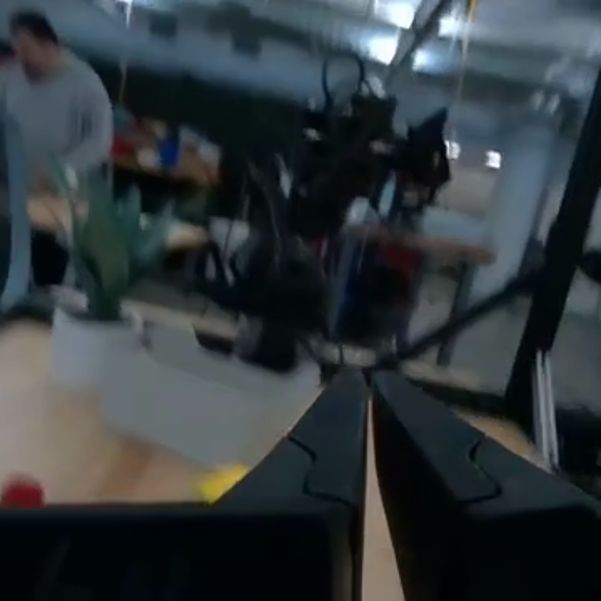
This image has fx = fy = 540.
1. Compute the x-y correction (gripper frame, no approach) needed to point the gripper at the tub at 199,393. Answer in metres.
It's 0.12 metres left and 0.19 metres down in the gripper's frame.
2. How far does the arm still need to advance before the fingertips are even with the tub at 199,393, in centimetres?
About 34 centimetres, forward only.
